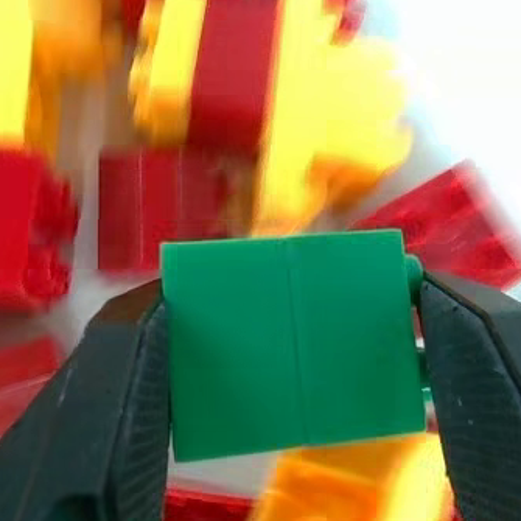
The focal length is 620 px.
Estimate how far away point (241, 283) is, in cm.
9.3
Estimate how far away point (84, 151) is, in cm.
14.6
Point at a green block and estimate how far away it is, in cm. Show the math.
Pixel: (294, 338)
Endpoints: (289, 237), (302, 447)
Size in pixels = √((302 - 289)² + (447 - 237)²) = 210 px
True size ≈ 3.1 cm
Distance from the camera = focal length × true size / size in pixels = 620 × 3.1 / 210 = 9.2 cm
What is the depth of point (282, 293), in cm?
9.3
